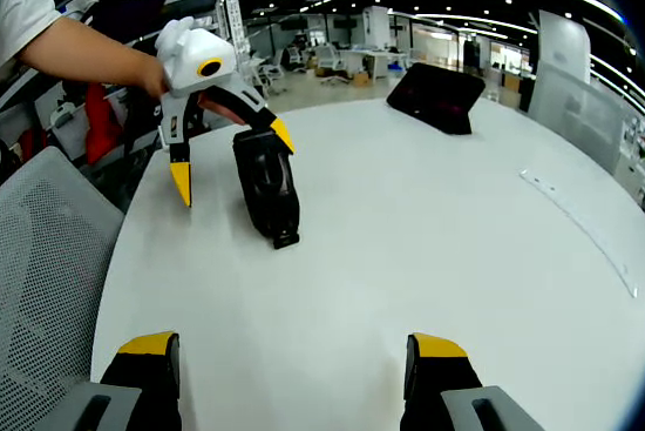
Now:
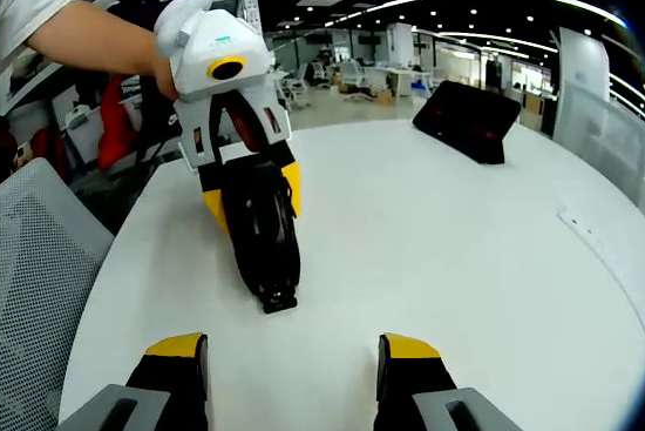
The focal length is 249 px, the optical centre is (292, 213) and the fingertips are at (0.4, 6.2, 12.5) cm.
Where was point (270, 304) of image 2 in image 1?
[279, 240]
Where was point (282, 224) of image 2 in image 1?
[284, 178]
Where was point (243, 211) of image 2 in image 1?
[255, 168]
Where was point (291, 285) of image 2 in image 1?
[293, 226]
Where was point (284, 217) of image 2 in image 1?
[286, 172]
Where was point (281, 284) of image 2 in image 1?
[287, 223]
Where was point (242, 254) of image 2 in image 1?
[254, 202]
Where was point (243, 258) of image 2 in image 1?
[255, 206]
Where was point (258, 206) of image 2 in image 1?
[268, 161]
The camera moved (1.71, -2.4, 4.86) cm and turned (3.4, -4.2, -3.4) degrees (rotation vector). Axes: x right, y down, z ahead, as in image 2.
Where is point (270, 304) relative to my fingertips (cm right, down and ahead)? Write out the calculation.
In image 1: (279, 240)
Lens distortion: too large to triangulate
Estimated depth ~ 16.1 cm
Right of the camera ~ -1.5 cm
Down from the camera ~ 6.2 cm
From the fingertips = (right, down, depth) - fingertips = (-1.5, 6.2, 16.1) - (0.4, 6.2, 12.5) = (-1.9, 0.0, 3.6) cm
Between the fingers? no
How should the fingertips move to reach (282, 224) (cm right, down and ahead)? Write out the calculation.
In image 1: (284, 178)
Lens distortion: small
With the camera's turn undone = (284, 178) rotated by (-3.4, 4.2, 3.4) degrees = (304, 193)
Shift in y = 193 - 224 = -31 px
Pixels from centre = 193 - 213 = -20 px
Depth = (focal length * move down - pixels from centre * move ahead) / shift = (249 * (-2.4) - (-20) * 4.86) / (-31) = (-597.6 - (-97.2)) / (-31) = -500.4 / (-31) = 16.1 cm
Right of the camera = (x - centre x) * depth / focal length = (282 - 292) * 16.1 / 249 = -0.6 cm
Down from the camera = (y - centre y) * depth / focal length = (224 - 213) * 16.1 / 249 = 0.7 cm
From the fingertips = (right, down, depth) - fingertips = (-0.6, 0.7, 16.1) - (0.4, 6.2, 12.5) = (-1.0, -5.5, 3.6) cm
Between the fingers? no
